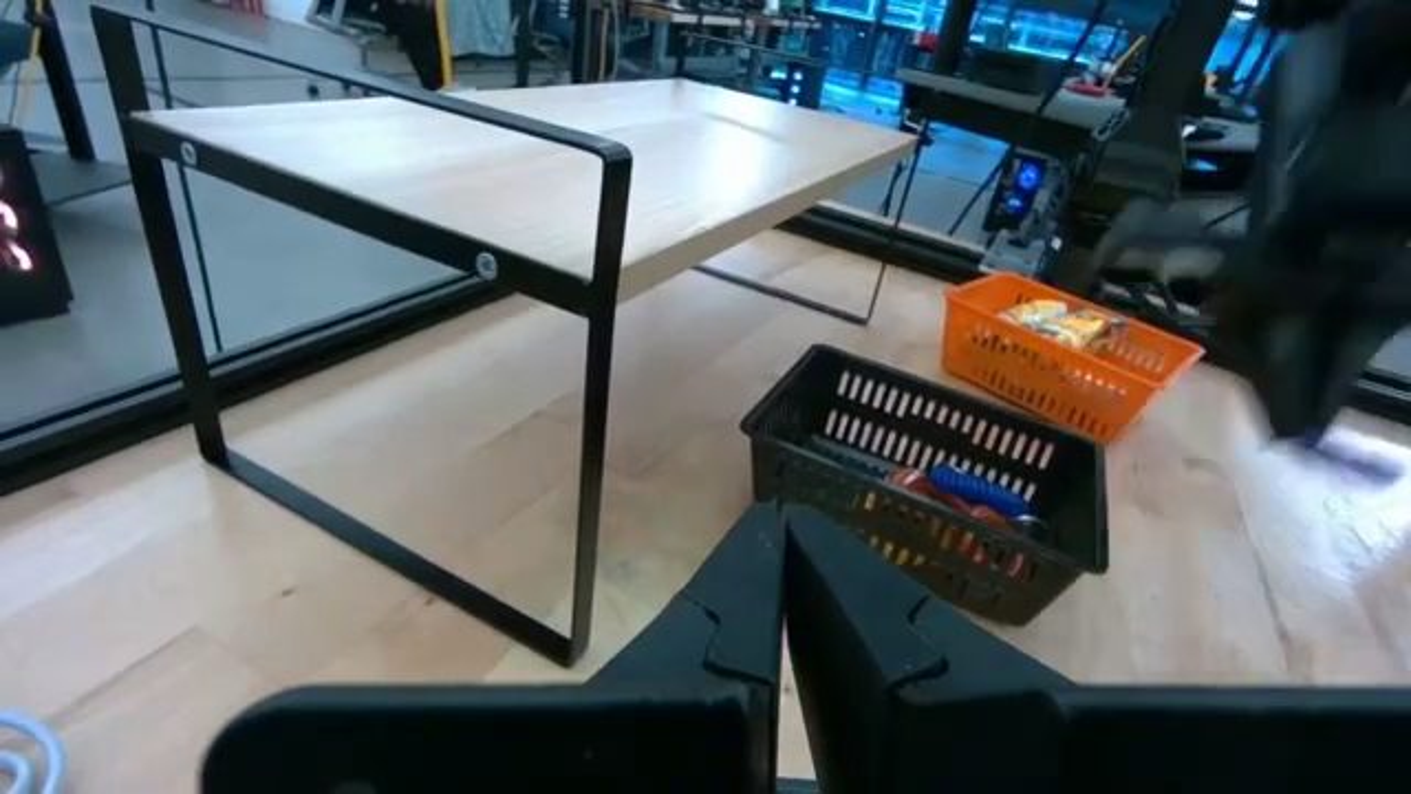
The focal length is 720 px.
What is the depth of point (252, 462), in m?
0.334
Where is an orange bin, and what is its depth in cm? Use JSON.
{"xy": [1085, 389], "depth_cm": 47.2}
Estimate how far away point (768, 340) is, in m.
0.540
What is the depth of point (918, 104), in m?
1.169
